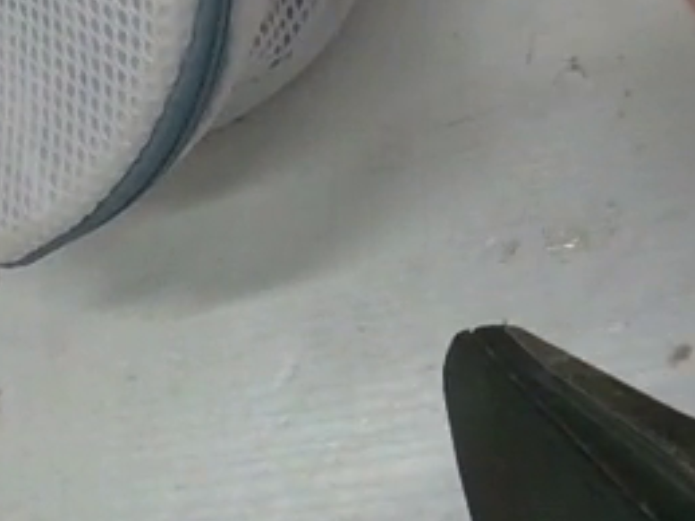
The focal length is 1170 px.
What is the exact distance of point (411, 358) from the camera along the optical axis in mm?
301

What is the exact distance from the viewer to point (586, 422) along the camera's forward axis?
0.11 metres

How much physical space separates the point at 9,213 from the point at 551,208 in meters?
0.13

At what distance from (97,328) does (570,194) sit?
0.445 feet

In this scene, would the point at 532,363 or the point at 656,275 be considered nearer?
the point at 532,363

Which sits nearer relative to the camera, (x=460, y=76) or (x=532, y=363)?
(x=532, y=363)

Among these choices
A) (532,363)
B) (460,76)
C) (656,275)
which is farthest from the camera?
(460,76)

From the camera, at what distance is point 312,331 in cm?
31.1

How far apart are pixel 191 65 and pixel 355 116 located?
0.09 meters

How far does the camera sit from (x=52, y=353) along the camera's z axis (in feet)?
1.11

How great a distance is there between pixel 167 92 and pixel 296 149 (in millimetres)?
90

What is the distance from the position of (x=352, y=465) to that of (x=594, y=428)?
0.639ft

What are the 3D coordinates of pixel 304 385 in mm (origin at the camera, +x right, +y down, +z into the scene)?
(-12, 32, 309)

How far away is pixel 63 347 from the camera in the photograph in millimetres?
336

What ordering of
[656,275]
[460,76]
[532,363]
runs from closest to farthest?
[532,363] → [656,275] → [460,76]

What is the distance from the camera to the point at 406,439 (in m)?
0.30

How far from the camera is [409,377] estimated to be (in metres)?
0.30

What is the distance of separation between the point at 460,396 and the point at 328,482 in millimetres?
154

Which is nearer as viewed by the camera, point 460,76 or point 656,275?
point 656,275

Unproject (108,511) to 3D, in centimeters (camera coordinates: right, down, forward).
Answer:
(-6.7, 7.0, 32.1)

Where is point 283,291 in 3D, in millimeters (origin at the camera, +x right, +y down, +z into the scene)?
(-18, 8, 316)

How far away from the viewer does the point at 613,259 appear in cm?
29.0

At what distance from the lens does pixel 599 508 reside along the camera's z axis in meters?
0.11
